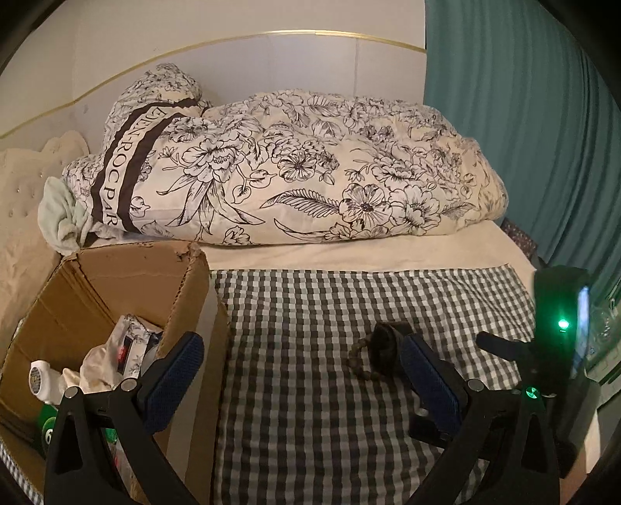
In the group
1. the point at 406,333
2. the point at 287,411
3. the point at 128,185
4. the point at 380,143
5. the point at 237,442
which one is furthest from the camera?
the point at 380,143

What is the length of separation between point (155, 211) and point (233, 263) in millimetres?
176

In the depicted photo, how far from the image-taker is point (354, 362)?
0.896 feet

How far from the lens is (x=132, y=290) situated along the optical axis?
0.248 m

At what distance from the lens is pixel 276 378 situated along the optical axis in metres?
0.259

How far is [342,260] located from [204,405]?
320 millimetres

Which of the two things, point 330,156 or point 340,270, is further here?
point 330,156

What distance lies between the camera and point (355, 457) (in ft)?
0.596

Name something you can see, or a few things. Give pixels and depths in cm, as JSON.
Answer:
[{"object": "rolled floral duvet", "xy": [295, 171], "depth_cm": 39.4}, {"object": "cardboard box", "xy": [194, 280], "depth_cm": 18.7}]

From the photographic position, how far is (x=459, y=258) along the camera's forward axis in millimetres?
412

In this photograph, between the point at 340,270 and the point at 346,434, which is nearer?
the point at 346,434

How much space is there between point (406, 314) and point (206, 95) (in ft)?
3.870

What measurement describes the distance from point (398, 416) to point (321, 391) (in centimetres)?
9.6

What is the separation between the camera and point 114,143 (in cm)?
34.3

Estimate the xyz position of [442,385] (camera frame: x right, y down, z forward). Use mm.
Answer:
(51, 43, 68)

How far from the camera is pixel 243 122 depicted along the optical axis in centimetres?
42.4

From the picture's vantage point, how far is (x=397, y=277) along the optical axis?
1.205ft

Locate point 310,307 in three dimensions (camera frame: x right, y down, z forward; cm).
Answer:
(1.3, 5.8, 34.0)
